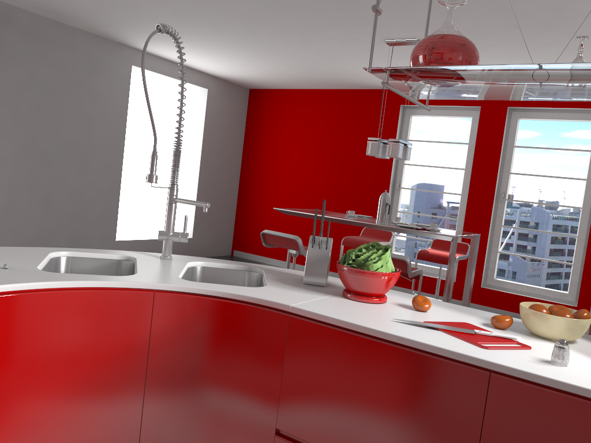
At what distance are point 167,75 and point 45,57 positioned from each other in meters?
1.63

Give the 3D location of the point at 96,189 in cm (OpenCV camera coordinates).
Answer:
(-228, -37, 588)

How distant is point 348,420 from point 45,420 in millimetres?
923

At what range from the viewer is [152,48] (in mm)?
5952

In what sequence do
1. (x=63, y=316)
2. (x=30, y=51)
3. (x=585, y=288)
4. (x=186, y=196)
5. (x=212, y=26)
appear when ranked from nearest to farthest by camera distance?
(x=63, y=316) < (x=212, y=26) < (x=30, y=51) < (x=585, y=288) < (x=186, y=196)

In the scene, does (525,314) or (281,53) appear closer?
(525,314)

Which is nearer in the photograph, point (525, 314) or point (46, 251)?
point (525, 314)

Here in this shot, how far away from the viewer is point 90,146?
18.8 ft

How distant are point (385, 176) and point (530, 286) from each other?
7.13 ft

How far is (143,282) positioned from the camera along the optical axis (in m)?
1.66

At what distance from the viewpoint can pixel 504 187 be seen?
596 cm

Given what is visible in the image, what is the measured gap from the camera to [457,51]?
152 cm

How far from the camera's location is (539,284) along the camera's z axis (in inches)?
227

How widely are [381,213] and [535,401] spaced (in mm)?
3377

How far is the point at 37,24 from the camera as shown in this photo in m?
5.06

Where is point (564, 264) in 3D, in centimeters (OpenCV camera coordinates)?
(296, 47, 564)

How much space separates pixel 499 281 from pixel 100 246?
4.70 metres

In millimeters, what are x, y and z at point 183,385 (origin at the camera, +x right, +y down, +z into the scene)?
(-371, 544, 1702)

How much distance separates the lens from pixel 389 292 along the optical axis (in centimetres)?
199

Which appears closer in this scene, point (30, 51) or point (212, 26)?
point (212, 26)

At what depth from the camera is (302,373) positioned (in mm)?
1560

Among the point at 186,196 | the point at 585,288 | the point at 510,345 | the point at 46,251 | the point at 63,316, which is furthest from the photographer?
the point at 186,196

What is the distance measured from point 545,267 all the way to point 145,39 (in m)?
5.09
